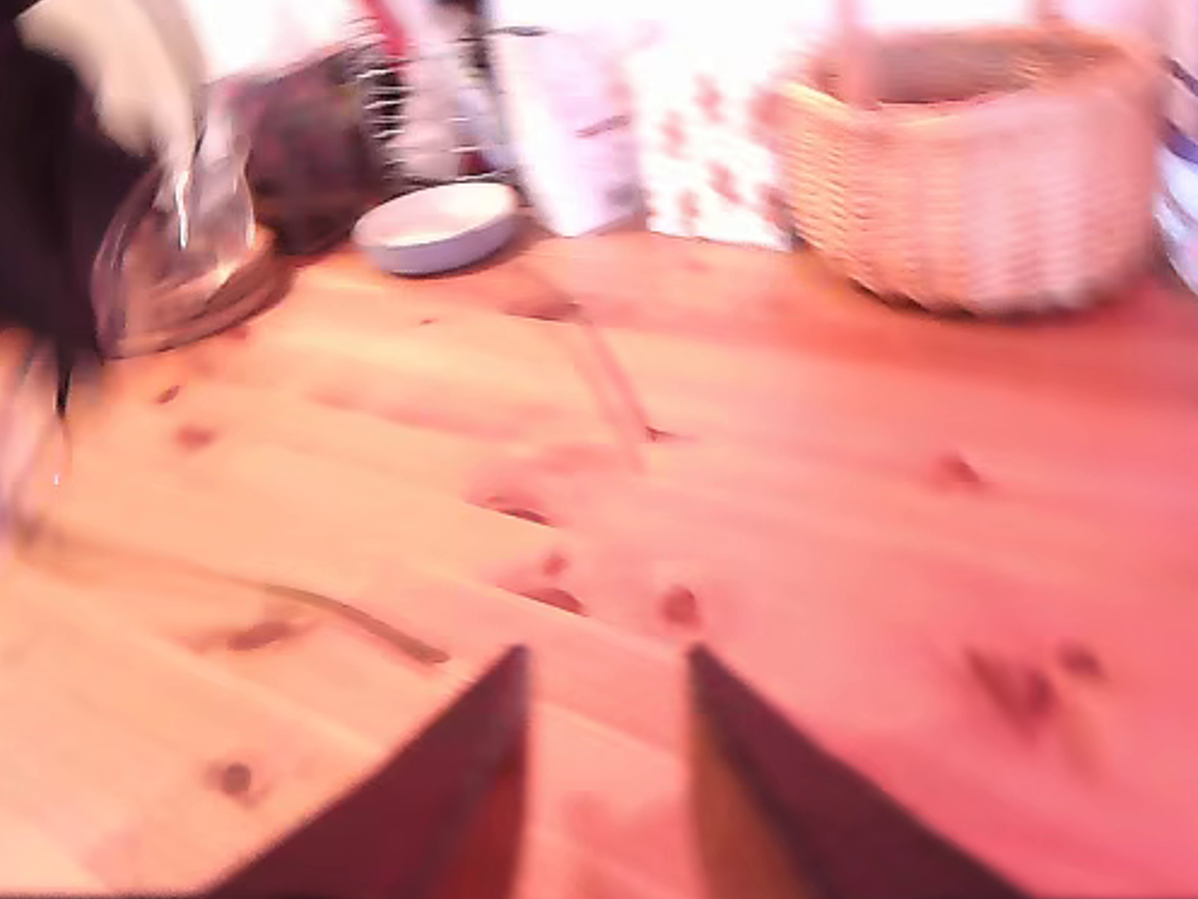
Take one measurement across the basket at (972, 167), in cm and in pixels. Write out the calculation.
Real size ≈ 19.4 cm
Edge pixels: (784, 90), (1160, 90)
Apparent size = 1160 - 784 = 376 px
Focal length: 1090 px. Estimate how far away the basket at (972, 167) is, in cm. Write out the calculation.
Depth = focal length × real size / apparent size = 1090 × 19.4 / 376 = 56.2 cm
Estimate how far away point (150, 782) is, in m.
0.422
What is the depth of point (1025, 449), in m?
0.505
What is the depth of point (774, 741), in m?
0.104
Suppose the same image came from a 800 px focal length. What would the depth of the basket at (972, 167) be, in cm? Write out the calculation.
Depth = focal length × real size / apparent size = 800 × 19.4 / 376 = 41.3 cm
